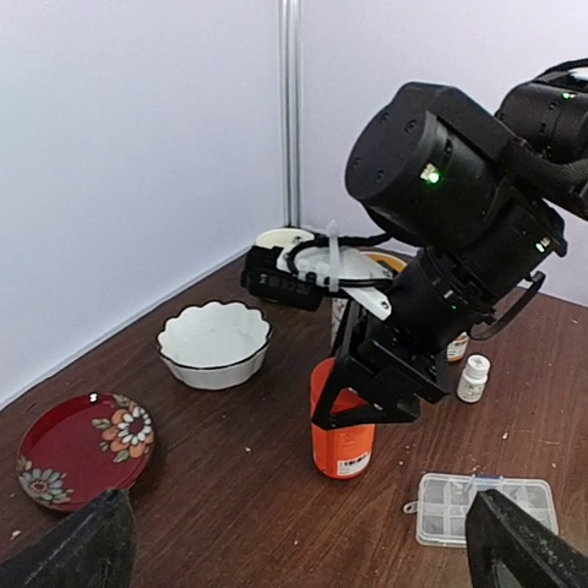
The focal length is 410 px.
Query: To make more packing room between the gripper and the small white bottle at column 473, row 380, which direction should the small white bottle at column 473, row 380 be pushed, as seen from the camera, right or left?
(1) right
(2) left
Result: 1
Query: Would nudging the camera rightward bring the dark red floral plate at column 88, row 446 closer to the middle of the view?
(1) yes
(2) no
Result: 2
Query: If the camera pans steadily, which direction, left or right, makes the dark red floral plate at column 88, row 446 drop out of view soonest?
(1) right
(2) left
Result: 1
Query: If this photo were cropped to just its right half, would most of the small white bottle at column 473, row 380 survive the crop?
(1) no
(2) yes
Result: 2
